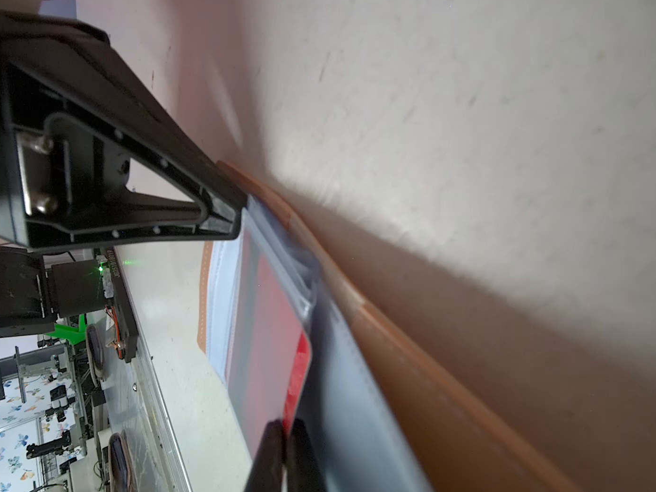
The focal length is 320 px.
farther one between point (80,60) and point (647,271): point (80,60)
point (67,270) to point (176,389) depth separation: 102 mm
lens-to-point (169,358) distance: 250 mm
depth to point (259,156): 118 mm
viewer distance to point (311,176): 96 mm
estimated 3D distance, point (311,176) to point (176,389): 230 mm
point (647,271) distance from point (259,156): 103 mm
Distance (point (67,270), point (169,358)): 213 mm
